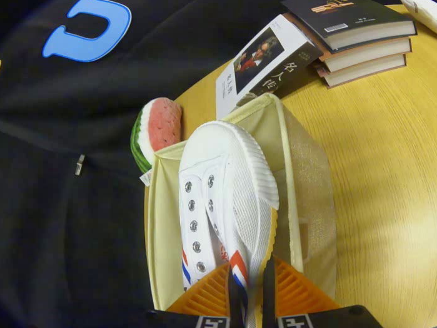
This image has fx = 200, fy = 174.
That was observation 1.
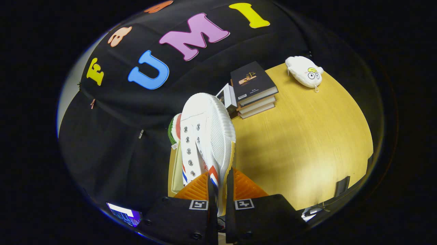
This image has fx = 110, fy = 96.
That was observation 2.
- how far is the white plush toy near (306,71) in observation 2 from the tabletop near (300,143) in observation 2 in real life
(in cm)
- 33.4 cm
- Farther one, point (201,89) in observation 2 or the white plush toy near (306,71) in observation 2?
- point (201,89) in observation 2
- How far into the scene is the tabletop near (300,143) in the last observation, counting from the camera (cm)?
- 31.3 cm
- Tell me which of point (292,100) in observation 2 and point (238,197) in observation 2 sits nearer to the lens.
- point (238,197) in observation 2
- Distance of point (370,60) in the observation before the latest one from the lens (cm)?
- 21.9 cm
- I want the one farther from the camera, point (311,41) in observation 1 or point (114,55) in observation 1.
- point (114,55) in observation 1
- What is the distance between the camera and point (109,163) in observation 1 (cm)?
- 96.5 cm
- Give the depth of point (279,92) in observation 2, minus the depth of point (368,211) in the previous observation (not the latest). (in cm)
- 25.1 cm
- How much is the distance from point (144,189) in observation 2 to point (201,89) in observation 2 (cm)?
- 117.3 cm
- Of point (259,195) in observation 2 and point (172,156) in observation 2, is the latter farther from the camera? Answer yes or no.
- yes
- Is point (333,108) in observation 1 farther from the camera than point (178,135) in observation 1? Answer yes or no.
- no
